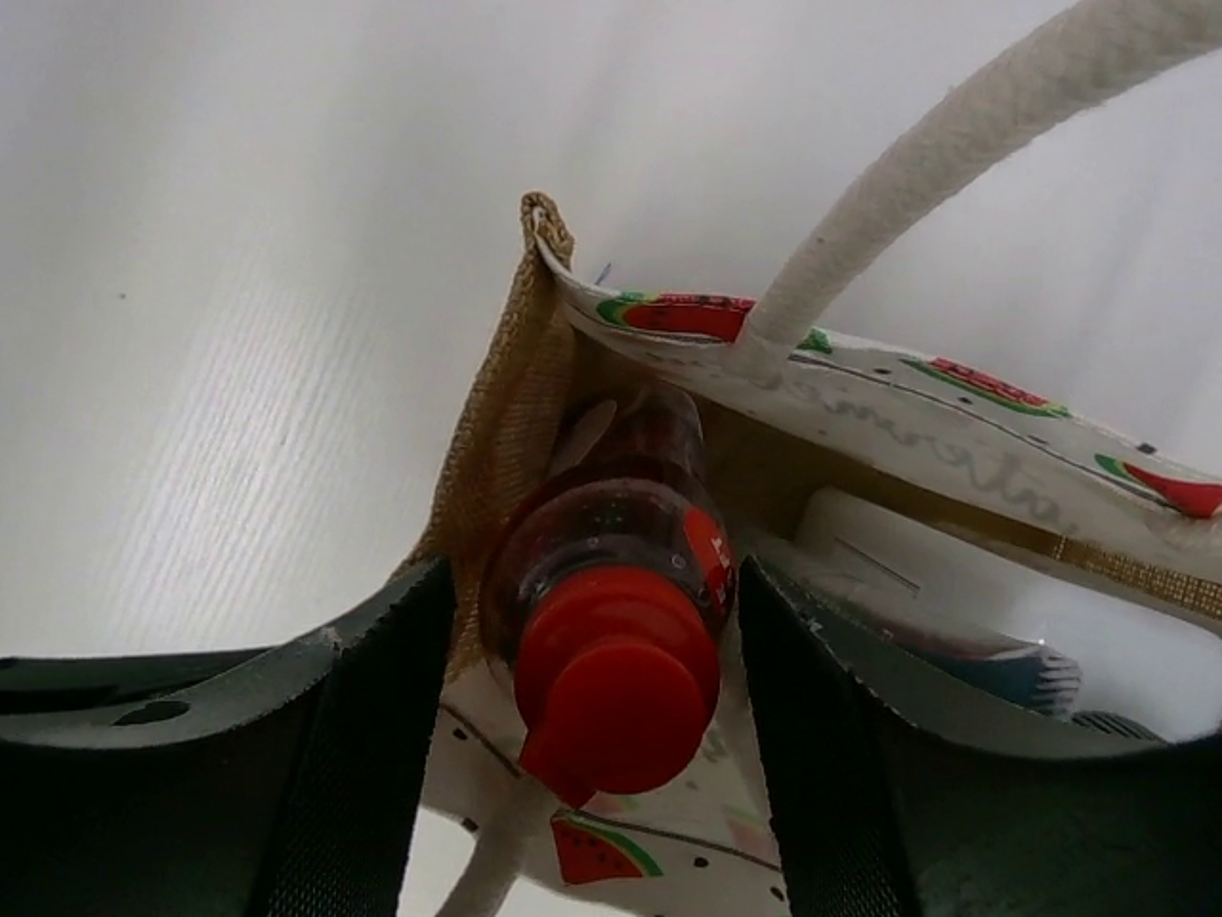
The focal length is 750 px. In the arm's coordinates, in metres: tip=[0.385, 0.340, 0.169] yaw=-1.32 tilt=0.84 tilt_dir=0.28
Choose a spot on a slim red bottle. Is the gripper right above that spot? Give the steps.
Slim red bottle: at (621, 554)
Spot straight below the gripper: (592, 566)
Gap right in the picture ≈ 0.006 m
Gap up in the picture ≈ 0.006 m
Picture right, in the arm's axes = (cos(yaw), sin(yaw)) = (cos(-1.32), sin(-1.32)) = (0.248, -0.969)
Picture up, in the arm's axes = (-sin(yaw), cos(yaw)) = (0.969, 0.248)
Move = gap right × picture right + gap up × picture up = 0.006 × (0.248, -0.969) + 0.006 × (0.969, 0.248) = (0.007, -0.004) m
Target = tip + move = (0.385, 0.340) + (0.007, -0.004) = (0.392, 0.336) m
Length of the move = √(0.007² + (-0.004)²) = 0.008 m
Lined up (within 0.02 m)? 0.008 < 0.02, so yes
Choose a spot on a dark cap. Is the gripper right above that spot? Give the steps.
Dark cap: at (1012, 673)
Spot straight below the gripper: (592, 566)
Gap right in the picture ≈ 0.076 m
Gap up in the picture ≈ -0.016 m
Picture right, in the arm's axes = (cos(yaw), sin(yaw)) = (cos(-1.32), sin(-1.32)) = (0.248, -0.969)
Picture up, in the arm's axes = (-sin(yaw), cos(yaw)) = (0.969, 0.248)
Move = gap right × picture right + gap up × picture up = 0.076 × (0.248, -0.969) + (-0.016) × (0.969, 0.248) = (0.003, -0.078) m
Target = tip + move = (0.385, 0.340) + (0.003, -0.078) = (0.388, 0.262) m
Length of the move = √(0.003² + (-0.078)²) = 0.078 m
Lined up (within 0.02 m)? 0.078 ≥ 0.02, so no
